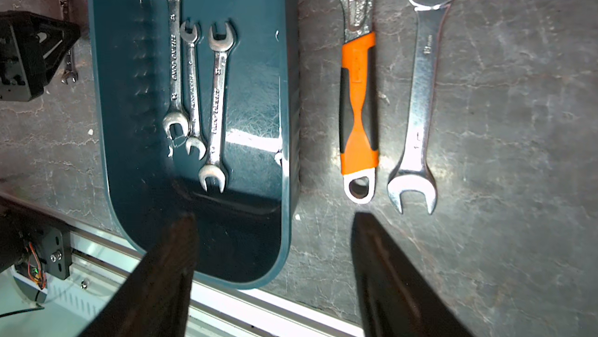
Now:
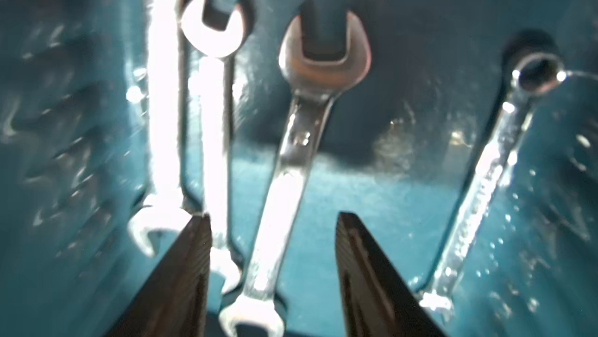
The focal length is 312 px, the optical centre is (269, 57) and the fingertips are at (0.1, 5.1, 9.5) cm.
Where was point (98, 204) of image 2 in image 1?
[151, 111]
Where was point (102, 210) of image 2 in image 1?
[152, 116]
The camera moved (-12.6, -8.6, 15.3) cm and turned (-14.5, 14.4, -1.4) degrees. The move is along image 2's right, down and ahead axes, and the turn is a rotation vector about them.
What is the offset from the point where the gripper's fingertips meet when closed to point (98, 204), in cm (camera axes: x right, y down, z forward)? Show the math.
Same point in image 1: (151, 111)
Lens distortion: small
With the camera's turn undone = (151, 111) rotated by (14.5, -14.4, 1.4) degrees = (51, 29)
Shift in y = 29 - 204 = -175 px
Pixels from centre = 29 - 57 = -28 px
Depth = (focal length × move down - pixels from centre × move ahead) / shift = (312 × (-8.6) - (-28) × 15.3) / (-175) = (-2683.2 - (-428.4)) / (-175) = -2254.8 / (-175) = 12.9 cm
Right of the camera ≈ -7.1 cm
Down from the camera ≈ 5.6 cm
From the fingertips = (right, down, depth) - fingertips = (-7.1, 5.6, 12.9) - (0.1, 5.1, 9.5) = (-7.2, 0.5, 3.4) cm
Between the fingers? no
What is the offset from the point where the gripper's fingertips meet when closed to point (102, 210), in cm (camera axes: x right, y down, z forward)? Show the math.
Same point in image 1: (152, 116)
Lens distortion: small
With the camera's turn undone = (152, 116) rotated by (14.5, -14.4, 1.4) degrees = (53, 34)
Shift in y = 34 - 210 = -176 px
Pixels from centre = 34 - 57 = -23 px
Depth = (focal length × move down - pixels from centre × move ahead) / shift = (312 × (-8.6) - (-23) × 15.3) / (-176) = (-2683.2 - (-351.9)) / (-176) = -2331.3 / (-176) = 13.2 cm
Right of the camera ≈ -7.1 cm
Down from the camera ≈ 6.1 cm
From the fingertips = (right, down, depth) - fingertips = (-7.1, 6.1, 13.2) - (0.1, 5.1, 9.5) = (-7.2, 1.0, 3.7) cm
Between the fingers? no
